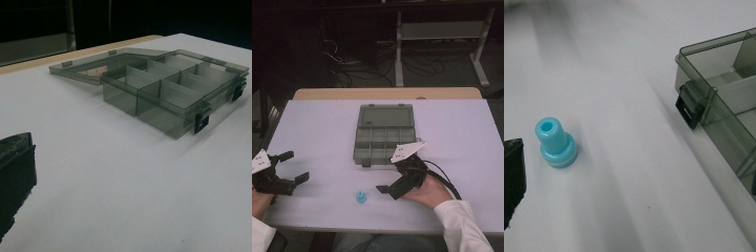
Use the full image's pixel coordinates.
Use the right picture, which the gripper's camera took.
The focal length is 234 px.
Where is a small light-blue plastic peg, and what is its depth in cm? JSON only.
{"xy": [555, 142], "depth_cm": 15.8}
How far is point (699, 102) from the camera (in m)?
0.17
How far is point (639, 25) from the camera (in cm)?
28.6
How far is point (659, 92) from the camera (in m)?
0.22
